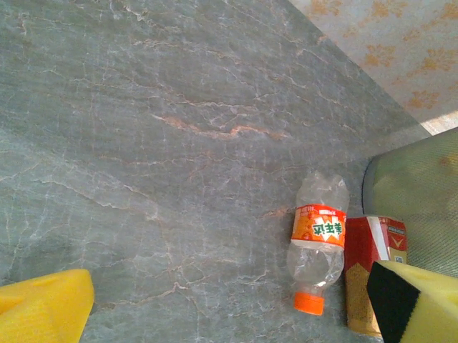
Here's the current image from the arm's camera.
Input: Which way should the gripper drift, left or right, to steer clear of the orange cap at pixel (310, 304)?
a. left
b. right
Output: a
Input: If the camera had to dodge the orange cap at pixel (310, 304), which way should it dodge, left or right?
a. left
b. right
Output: a
